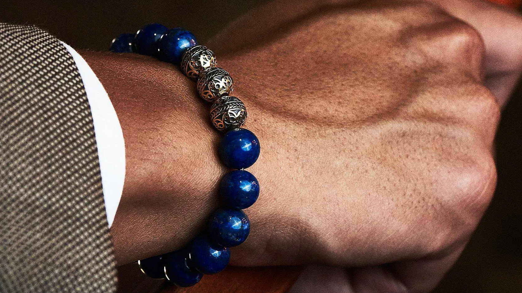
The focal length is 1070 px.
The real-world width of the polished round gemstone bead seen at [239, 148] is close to 1.2 cm.
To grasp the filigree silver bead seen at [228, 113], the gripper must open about 1.1 cm.
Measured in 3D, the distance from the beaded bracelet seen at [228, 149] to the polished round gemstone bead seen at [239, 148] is 0.3 cm.
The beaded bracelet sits 31.1 cm from the camera.
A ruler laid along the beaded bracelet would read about 7.2 cm.
